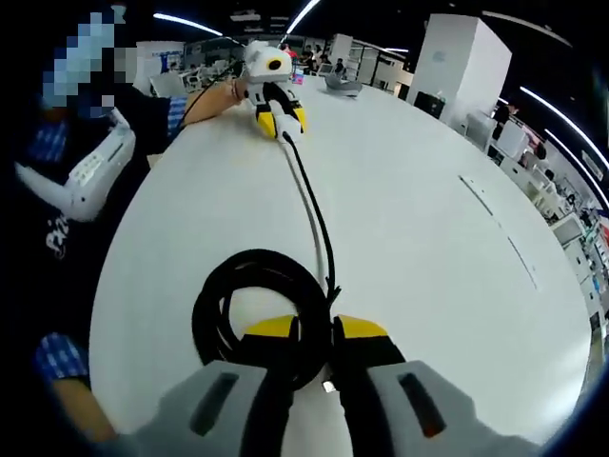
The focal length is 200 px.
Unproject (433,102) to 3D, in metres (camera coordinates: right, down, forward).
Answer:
(1.598, -1.731, 1.967)

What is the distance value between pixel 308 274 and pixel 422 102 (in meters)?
3.125

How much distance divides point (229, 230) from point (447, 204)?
0.295 metres

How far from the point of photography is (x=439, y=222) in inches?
8.78

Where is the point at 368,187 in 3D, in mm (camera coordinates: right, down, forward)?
(67, -54, 245)

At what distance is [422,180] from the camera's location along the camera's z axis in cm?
29.0

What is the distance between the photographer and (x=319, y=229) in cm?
18.2

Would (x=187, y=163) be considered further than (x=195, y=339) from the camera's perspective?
Yes

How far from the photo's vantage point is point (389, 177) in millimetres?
272

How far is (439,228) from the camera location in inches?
8.42

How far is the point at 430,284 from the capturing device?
15.8 cm

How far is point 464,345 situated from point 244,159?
327mm

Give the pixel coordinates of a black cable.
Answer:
[315, 205]

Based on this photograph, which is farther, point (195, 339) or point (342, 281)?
point (342, 281)

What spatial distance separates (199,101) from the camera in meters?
0.314

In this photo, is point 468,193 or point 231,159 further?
point 468,193

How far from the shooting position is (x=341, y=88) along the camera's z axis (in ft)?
2.167

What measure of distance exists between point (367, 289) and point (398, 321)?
3.5 cm
